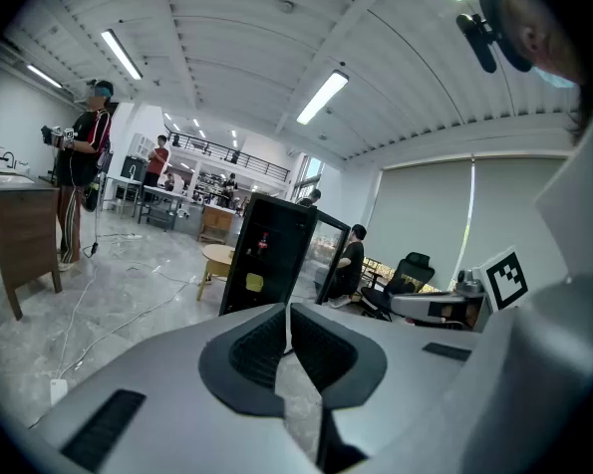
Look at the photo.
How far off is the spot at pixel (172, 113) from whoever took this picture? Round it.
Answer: 217 cm
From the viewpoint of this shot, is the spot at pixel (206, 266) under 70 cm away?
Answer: No
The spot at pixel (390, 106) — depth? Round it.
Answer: 146 cm
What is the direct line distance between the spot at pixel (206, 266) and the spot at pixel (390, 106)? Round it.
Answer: 290 cm
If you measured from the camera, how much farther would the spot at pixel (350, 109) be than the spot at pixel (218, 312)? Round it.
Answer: 64 cm
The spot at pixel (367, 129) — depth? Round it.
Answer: 217 cm
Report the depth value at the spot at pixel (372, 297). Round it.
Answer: 160 cm
